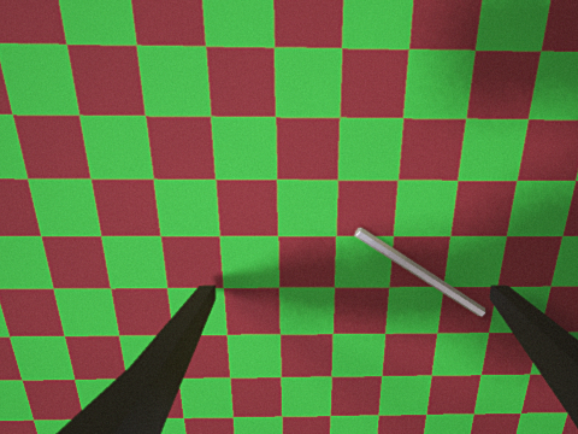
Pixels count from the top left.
<question>How far off is the spot at x=493, y=98 from whoever took this picture? No need to be exact.</question>
<answer>roughly 11 centimetres</answer>
<question>Range to the spot at x=456, y=23? No need to be exact.</question>
<answer>roughly 10 centimetres</answer>
<question>The spot at x=317, y=151 closer than 7 centimetres to the lens? Answer yes or no.</question>
<answer>no</answer>
<question>What's the camera depth reading for the spot at x=184, y=277? No need to be exact.</question>
<answer>roughly 13 centimetres</answer>
<question>Which has the lower depth value, the spot at x=461, y=21 or the spot at x=506, y=363?</question>
<answer>the spot at x=461, y=21</answer>
<question>Depth estimate for the spot at x=371, y=12, please. No need to be exact.</question>
<answer>roughly 10 centimetres</answer>
<question>The spot at x=184, y=277 is how far from the spot at x=371, y=12? No need to be exact.</question>
<answer>roughly 9 centimetres</answer>
